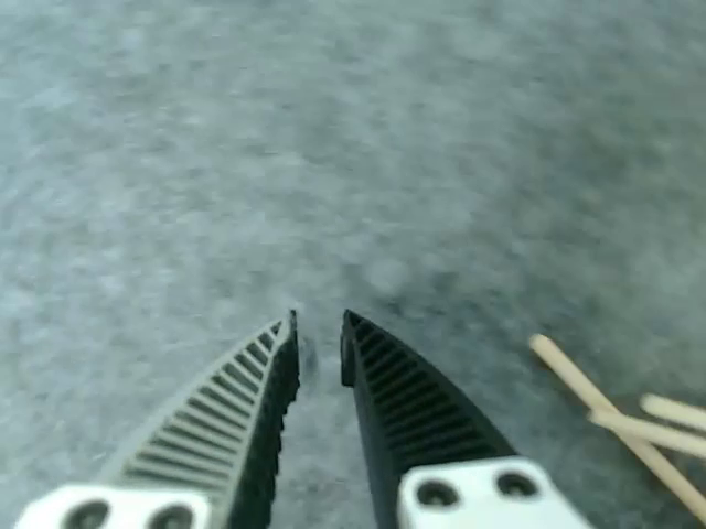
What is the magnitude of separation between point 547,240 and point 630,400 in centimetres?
5.9

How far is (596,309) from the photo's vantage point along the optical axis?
0.165 metres

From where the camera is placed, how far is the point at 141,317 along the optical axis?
0.166 m

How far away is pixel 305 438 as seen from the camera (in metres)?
0.164

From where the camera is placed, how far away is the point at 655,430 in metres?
0.153

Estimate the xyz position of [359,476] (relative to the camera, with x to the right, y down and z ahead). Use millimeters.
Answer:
(3, 69, 163)

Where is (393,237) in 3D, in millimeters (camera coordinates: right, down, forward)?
(14, -9, 167)

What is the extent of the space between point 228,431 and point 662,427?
14.6cm

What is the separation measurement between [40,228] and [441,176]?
0.137 m

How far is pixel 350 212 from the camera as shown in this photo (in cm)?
16.8

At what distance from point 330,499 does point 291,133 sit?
0.122 m

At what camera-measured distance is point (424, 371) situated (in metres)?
0.105

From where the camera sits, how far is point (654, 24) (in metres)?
0.170

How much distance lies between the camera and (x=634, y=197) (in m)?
0.167

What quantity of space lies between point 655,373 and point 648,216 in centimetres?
5.2

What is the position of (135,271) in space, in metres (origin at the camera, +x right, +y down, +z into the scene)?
(-0.073, 0.002, 0.167)

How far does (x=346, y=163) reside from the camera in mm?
169
